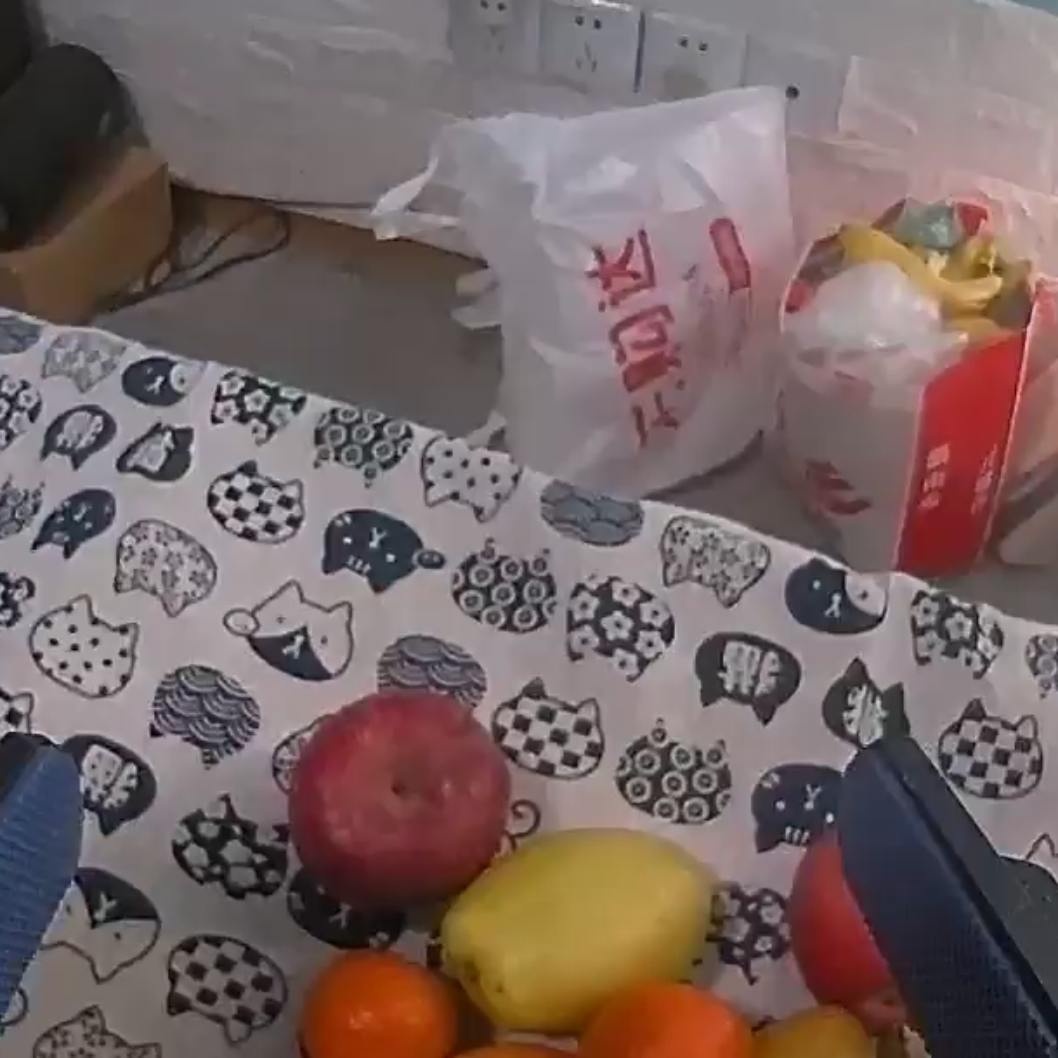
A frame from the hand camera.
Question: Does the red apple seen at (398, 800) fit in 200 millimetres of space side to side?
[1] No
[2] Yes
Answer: 2

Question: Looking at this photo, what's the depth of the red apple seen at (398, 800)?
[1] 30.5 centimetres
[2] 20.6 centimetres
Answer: 1

